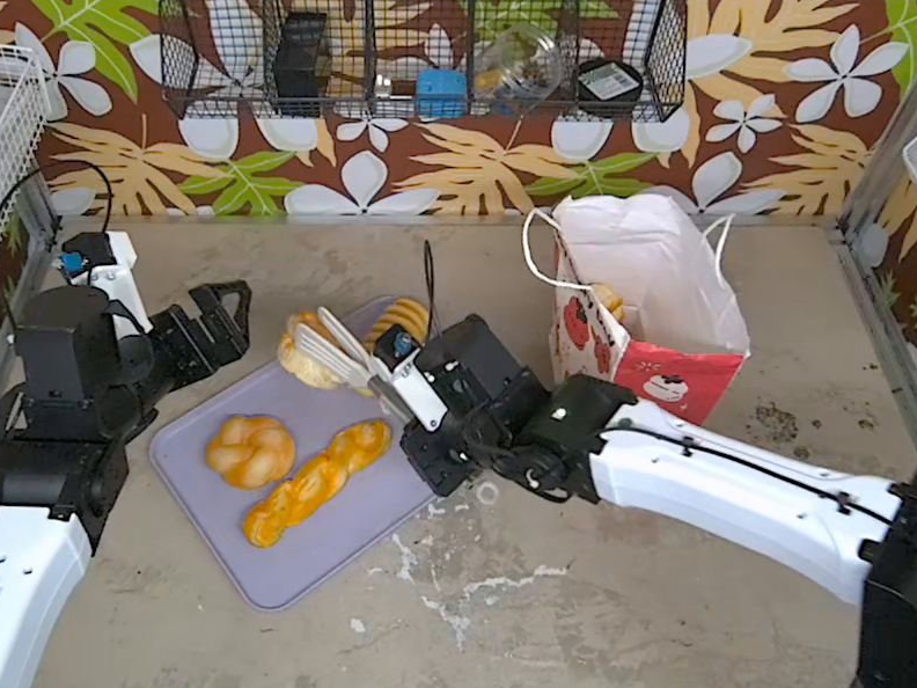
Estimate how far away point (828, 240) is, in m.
1.23
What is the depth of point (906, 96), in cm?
111.2
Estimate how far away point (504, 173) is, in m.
1.22
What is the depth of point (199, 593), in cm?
89.0
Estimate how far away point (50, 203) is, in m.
1.25
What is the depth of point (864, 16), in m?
1.03
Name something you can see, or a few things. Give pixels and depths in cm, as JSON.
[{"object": "round braided bun", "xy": [247, 453], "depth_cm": 96.3}, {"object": "black box in basket", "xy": [299, 57], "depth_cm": 102.8}, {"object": "black wire basket", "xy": [303, 27], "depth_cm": 99.4}, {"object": "black round container", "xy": [607, 82], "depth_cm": 97.5}, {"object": "blue box in basket", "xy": [441, 94], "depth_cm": 97.0}, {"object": "clear glass bowl", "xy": [525, 74], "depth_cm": 97.1}]
